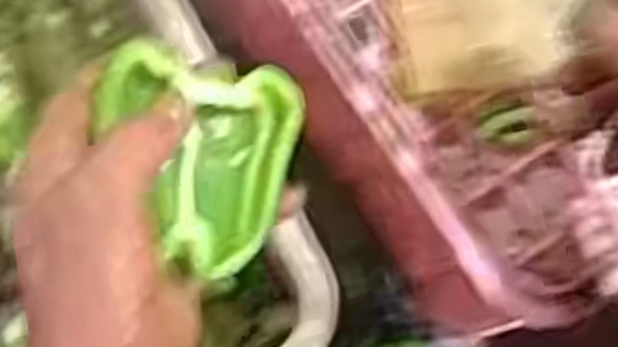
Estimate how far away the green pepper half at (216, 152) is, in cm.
43.5
